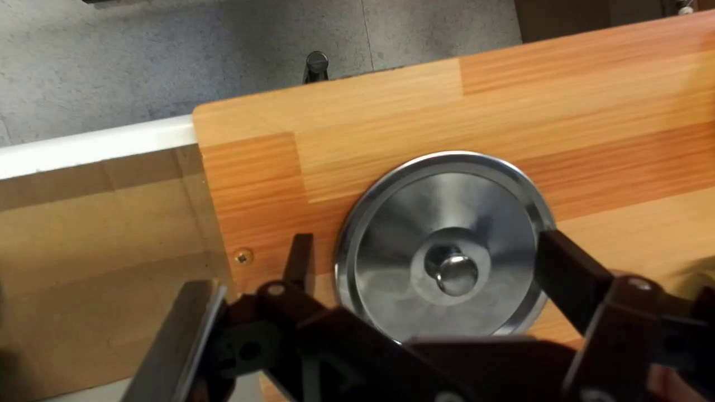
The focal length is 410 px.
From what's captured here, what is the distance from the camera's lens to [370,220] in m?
0.162

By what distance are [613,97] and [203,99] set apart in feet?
2.071

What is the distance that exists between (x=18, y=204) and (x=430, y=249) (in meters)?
0.234

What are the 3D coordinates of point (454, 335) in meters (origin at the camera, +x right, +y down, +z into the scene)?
(0.040, 0.056, 0.170)

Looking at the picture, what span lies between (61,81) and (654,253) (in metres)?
0.790

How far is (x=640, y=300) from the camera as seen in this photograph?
0.109 m

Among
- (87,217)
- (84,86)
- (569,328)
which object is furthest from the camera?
(84,86)

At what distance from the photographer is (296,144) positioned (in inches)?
6.35

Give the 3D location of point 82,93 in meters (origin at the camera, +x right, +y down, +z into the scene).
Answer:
(-0.440, -0.173, 0.655)

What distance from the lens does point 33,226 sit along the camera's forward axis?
0.240 metres

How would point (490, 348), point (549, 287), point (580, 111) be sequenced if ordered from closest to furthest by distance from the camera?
point (490, 348)
point (549, 287)
point (580, 111)

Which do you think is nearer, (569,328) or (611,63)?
(611,63)

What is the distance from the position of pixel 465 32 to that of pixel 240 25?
37.4 centimetres

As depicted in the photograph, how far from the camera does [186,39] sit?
0.659 meters

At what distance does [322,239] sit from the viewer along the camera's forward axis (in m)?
0.172

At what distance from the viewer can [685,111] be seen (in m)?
0.179

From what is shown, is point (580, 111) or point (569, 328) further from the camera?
point (569, 328)

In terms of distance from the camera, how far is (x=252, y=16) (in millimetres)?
662

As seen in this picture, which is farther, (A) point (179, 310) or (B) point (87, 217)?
(B) point (87, 217)

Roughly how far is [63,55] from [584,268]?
30.80 inches

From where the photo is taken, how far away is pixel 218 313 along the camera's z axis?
0.341 feet

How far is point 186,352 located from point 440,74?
13.1cm

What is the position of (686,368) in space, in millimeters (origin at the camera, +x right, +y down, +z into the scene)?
(91, 46, 113)
